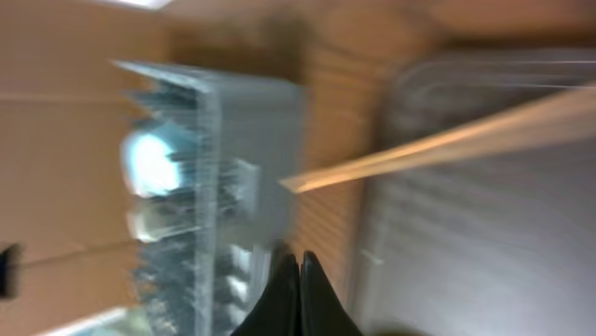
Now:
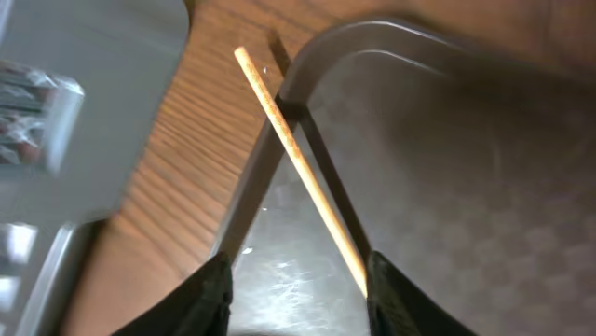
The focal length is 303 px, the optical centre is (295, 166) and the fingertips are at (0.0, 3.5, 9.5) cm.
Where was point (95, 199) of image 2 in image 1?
[274, 230]
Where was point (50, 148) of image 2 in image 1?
[247, 207]
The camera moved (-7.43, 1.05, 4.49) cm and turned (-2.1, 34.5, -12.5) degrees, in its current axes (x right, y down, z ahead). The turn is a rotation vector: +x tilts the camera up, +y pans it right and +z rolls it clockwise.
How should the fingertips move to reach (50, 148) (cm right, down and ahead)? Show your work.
Same point in image 1: (247, 207)
Lens distortion: small
With the camera's turn undone = (247, 207) rotated by (2.1, -34.5, 12.5) degrees = (-1, 168)
Parallax in x = -1 - 50 = -51 px
Pixels from centre = -1 - 295 = -296 px
Depth = (focal length * move right - pixels from centre * move ahead) / parallax = (303 * (-7.43) - (-296) * 4.49) / (-51) = (-2251.29 - (-1329.04)) / (-51) = -922.25 / (-51) = 18.1 cm
Right of the camera = (x - centre x) * depth / focal length = (50 - 295) * 18.1 / 303 = -14.6 cm
Down from the camera = (y - centre y) * depth / focal length = (148 - 166) * 18.1 / 303 = -1.1 cm
From the fingertips = (right, down, depth) - fingertips = (-14.6, -1.1, 18.1) - (0.0, 3.5, 9.5) = (-14.6, -4.6, 8.6) cm
If I closed now, would that point be between the fingertips? no
